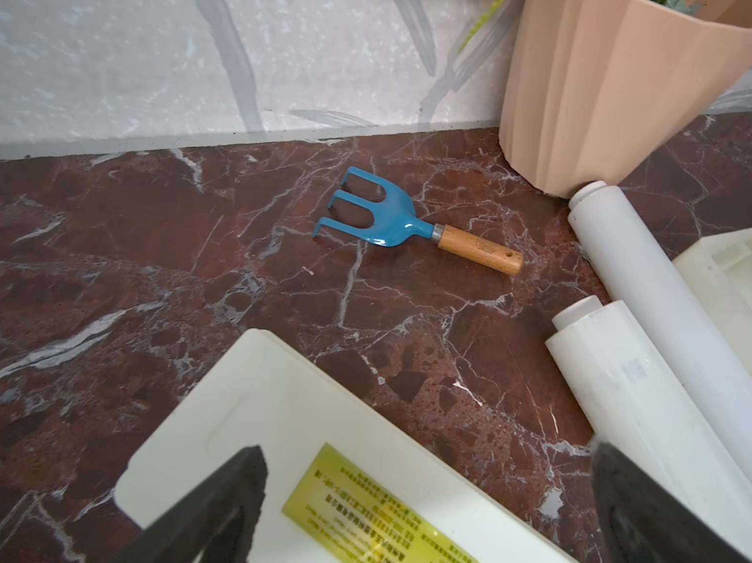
Input: Please state the horizontal and vertical adjustment that aligns the gripper's axis with the flower pot seen at (619, 86). No need to be exact.
Output: Right by 6 inches, up by 4 inches.
Input: How big is the gap between the gripper tips and the closed dispenser seen at (272, 417)? No need to be exact.
Output: 4 inches.
Input: Is the blue hand fork seen at (389, 218) on the gripper's line, within 0.6 inches?
Output: No.
